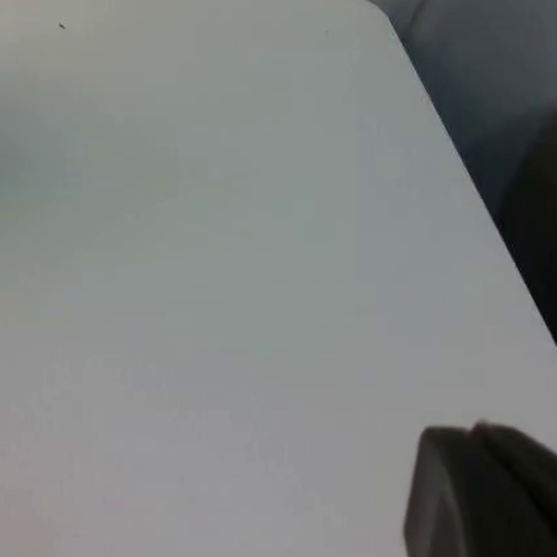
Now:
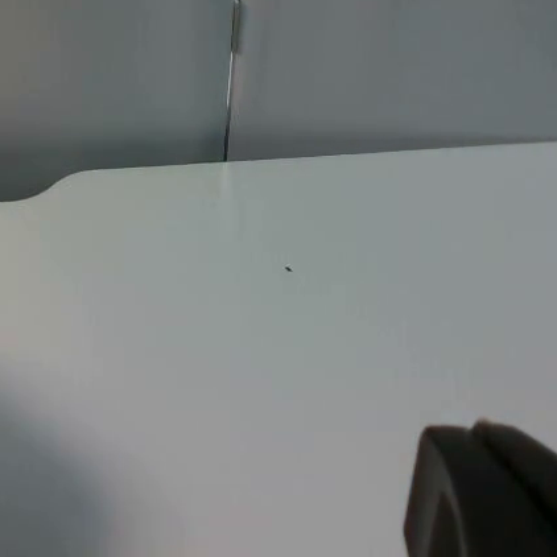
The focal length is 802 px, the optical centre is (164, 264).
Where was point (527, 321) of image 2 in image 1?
[257, 84]
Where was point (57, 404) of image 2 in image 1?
out of view
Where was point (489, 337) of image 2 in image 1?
[224, 88]
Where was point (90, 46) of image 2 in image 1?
out of view
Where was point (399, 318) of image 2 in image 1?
[152, 65]
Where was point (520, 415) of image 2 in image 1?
[238, 139]
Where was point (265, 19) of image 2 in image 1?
out of view
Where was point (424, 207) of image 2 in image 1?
out of view
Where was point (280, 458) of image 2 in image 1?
[27, 138]
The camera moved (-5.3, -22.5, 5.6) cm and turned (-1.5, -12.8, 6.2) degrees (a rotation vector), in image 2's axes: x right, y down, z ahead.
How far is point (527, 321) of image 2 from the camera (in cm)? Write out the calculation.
Same point in image 1: (257, 84)
Lens distortion: small
With the camera's turn undone = (257, 84) rotated by (1.5, 12.8, -6.2) degrees = (425, 32)
Parallax in y = 32 − 321 = -289 px
Pixels from centre = 32 − 264 = -232 px
Depth = (focal length × move down − pixels from centre × move ahead) ÷ parallax = (802 × (-22.5) − (-232) × 5.6) ÷ (-289) = (-18045 − (-1299.2)) ÷ (-289) = -16745.8 ÷ (-289) = 57.9 cm
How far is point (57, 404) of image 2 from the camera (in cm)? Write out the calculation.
Same point in image 1: out of view, so can't triangulate
Estimated depth ≈ 54.5 cm
